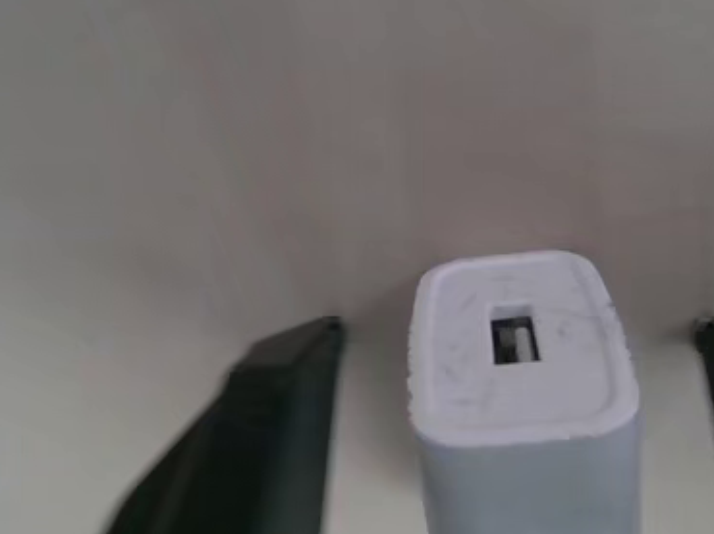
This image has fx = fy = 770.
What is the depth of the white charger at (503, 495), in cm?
8.4
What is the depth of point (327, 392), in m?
0.10
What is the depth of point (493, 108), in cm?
8.7
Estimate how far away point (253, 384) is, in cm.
8.2
